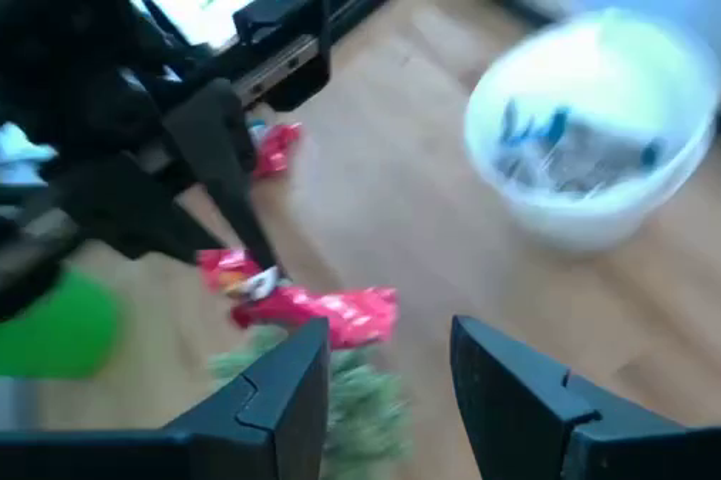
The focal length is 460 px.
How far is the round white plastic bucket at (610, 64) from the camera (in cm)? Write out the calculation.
Physical span ≈ 14.9 cm
Edges: (520, 44), (671, 195)
Span in pixels = sqrt((671 - 520)^2 + (195 - 44)^2) = 214 px
Depth = focal length * physical span / span in pixels = 460 * 14.9 / 214 = 32.0 cm
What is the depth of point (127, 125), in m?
0.164
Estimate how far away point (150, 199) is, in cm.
16.2
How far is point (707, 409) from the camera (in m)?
0.297
